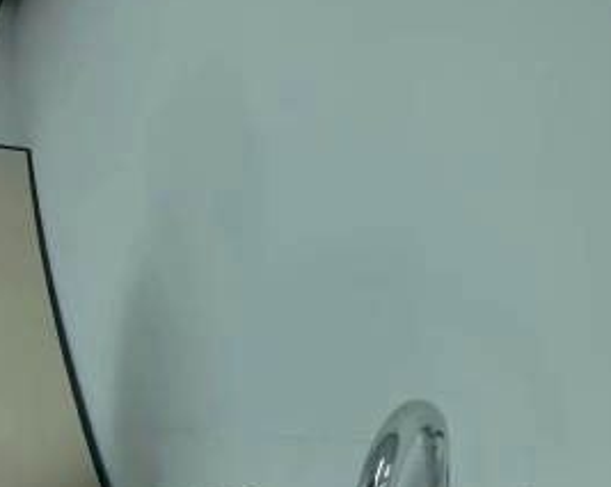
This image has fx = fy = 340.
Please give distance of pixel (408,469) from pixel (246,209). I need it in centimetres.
39.6 cm.
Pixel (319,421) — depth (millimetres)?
405 mm.
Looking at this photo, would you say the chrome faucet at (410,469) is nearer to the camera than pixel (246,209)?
Yep.
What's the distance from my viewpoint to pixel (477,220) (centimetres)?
35.2 cm.
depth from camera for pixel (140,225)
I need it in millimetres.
607 mm.
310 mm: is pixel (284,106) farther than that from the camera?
Yep.
